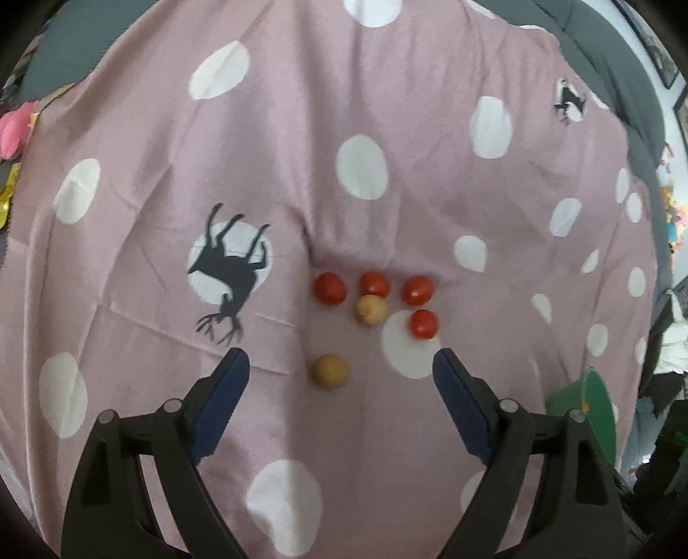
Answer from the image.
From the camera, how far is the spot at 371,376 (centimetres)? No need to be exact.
21 centimetres
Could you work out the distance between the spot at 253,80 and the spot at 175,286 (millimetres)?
193 millimetres
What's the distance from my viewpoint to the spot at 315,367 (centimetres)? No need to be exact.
18 centimetres
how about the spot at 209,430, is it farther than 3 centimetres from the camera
Yes
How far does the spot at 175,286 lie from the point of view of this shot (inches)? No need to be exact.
7 inches
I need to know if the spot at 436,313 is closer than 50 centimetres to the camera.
Yes
